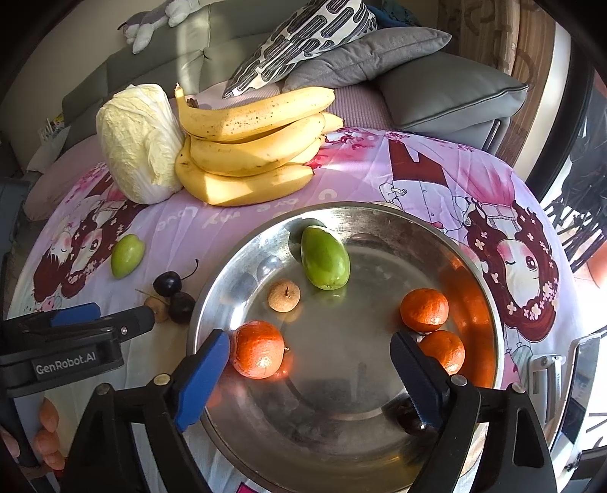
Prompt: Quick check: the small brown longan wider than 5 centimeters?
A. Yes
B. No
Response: B. No

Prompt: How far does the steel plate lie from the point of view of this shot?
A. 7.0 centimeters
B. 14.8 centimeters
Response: B. 14.8 centimeters

